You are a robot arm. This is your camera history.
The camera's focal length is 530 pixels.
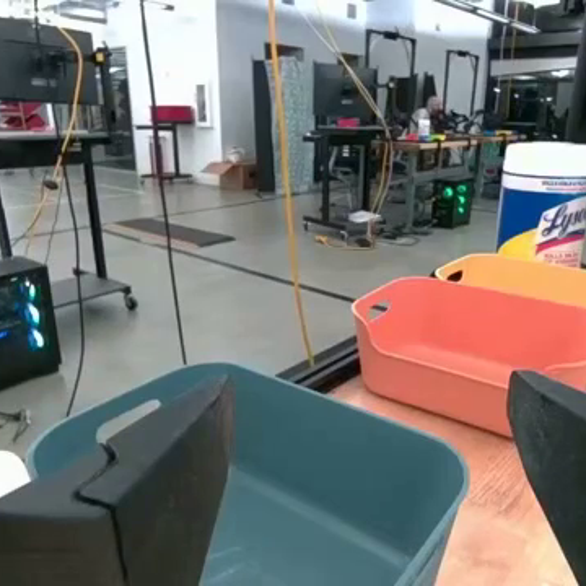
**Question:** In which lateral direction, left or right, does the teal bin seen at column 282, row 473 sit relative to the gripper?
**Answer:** Left.

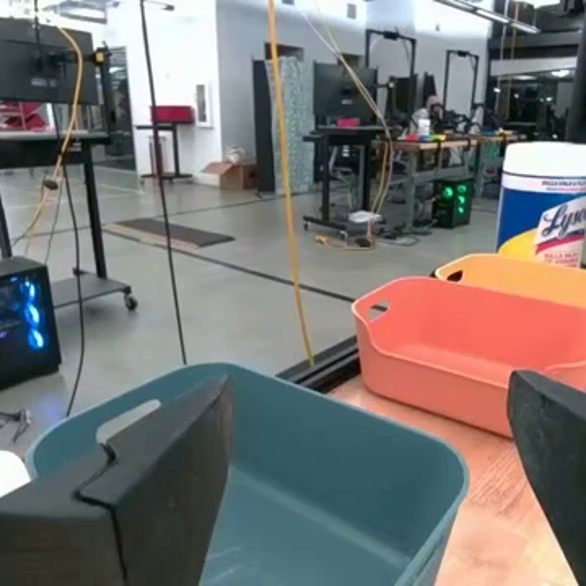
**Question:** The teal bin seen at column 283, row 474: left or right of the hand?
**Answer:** Left.

